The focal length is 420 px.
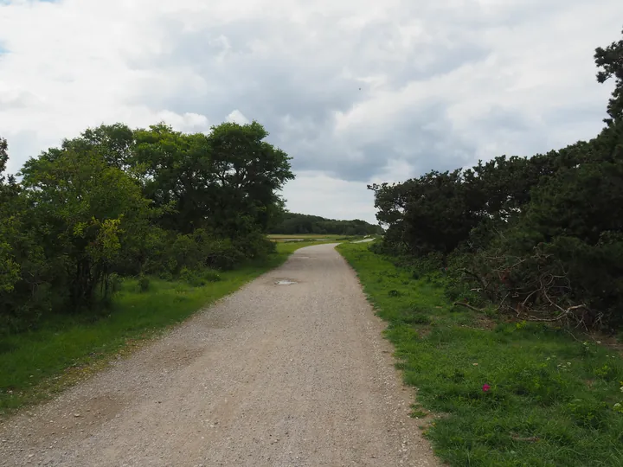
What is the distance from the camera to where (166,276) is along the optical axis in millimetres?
17547

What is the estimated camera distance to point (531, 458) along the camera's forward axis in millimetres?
3826

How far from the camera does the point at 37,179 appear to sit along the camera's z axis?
9562 mm

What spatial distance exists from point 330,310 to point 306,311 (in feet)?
2.34

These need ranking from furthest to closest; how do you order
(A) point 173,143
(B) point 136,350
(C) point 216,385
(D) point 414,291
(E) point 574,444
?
(A) point 173,143, (D) point 414,291, (B) point 136,350, (C) point 216,385, (E) point 574,444

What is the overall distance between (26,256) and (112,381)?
3.94m

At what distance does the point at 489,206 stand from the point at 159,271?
15.2 meters

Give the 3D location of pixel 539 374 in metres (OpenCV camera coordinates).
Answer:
(3.21, 1.98, 5.91)

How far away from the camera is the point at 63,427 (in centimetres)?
462

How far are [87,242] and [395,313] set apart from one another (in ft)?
25.2

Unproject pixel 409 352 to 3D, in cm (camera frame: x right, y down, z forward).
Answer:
(175, 212, 746)

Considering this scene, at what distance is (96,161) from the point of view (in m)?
10.3

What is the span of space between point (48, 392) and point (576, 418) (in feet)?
21.5

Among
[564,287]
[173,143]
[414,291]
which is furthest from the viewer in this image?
[173,143]

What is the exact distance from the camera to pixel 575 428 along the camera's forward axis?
441 cm

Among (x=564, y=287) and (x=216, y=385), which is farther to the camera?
(x=564, y=287)

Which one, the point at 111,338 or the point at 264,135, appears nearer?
the point at 111,338

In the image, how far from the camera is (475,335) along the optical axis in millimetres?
8570

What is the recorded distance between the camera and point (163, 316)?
10.4m

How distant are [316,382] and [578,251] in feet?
18.4

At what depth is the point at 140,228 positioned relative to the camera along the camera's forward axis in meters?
10.7

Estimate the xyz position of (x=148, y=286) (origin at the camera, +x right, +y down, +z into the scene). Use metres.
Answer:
(-5.54, 1.81, 14.24)
